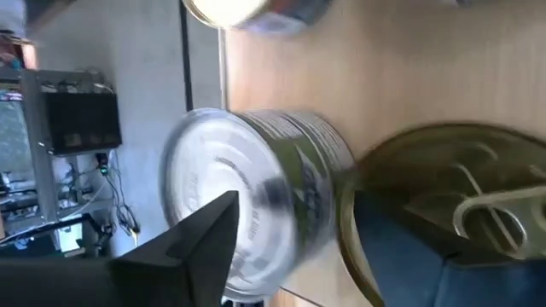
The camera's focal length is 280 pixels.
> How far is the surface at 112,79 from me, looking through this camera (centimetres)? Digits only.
229
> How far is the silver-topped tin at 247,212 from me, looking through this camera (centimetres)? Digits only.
11
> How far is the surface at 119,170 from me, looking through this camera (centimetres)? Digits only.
245
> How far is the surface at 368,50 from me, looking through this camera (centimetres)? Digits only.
13
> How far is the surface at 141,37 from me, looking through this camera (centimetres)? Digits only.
189
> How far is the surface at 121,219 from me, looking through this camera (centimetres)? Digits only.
249
